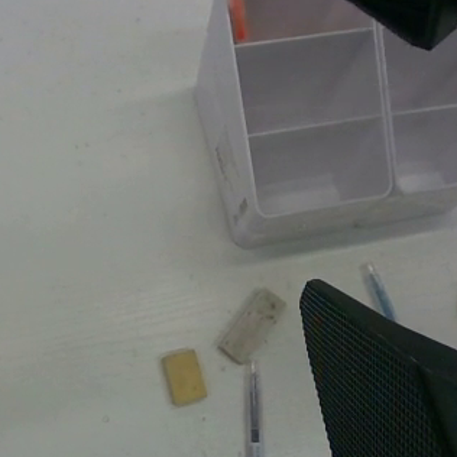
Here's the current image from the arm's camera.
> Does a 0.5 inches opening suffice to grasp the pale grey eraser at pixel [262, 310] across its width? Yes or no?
No
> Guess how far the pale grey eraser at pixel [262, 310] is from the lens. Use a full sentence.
The photo places the pale grey eraser at pixel [262, 310] at a depth of 15.5 inches.
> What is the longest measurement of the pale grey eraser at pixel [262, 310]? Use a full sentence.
At full length, the pale grey eraser at pixel [262, 310] measures close to 2.1 inches.
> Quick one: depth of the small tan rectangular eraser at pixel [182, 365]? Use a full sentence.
The small tan rectangular eraser at pixel [182, 365] has a depth from the camera of 14.8 inches.
